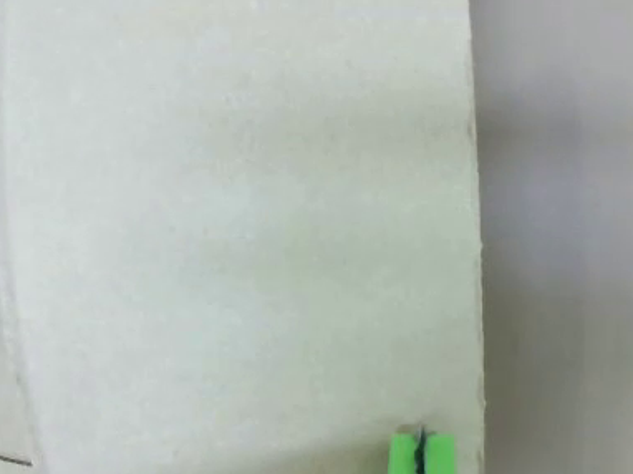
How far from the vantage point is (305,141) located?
130mm

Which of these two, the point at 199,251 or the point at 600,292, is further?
the point at 600,292

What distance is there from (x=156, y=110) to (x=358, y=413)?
0.278ft

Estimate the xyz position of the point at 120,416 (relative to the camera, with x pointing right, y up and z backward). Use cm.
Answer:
(-4.9, -4.3, -13.6)

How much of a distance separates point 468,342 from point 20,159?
0.116 m

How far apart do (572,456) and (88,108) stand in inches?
8.11

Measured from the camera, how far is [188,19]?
12.8 cm

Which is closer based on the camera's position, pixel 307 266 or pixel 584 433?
pixel 307 266

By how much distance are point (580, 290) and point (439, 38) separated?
0.120m

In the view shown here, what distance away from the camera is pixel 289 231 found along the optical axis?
13.2 cm

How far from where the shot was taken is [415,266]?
0.132 metres

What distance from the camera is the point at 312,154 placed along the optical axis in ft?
0.428

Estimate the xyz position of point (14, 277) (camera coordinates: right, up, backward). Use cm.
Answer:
(-7.6, -0.8, -13.5)

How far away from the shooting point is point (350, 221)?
13.2cm

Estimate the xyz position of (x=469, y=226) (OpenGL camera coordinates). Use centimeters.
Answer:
(3.4, 0.3, -13.1)

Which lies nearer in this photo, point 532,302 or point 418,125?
point 418,125

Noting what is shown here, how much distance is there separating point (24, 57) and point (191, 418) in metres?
0.097

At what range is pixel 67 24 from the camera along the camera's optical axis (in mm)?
127

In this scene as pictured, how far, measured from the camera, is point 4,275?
13.6 cm

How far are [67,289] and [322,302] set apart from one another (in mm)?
61

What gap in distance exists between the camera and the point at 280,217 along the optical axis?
0.432 feet
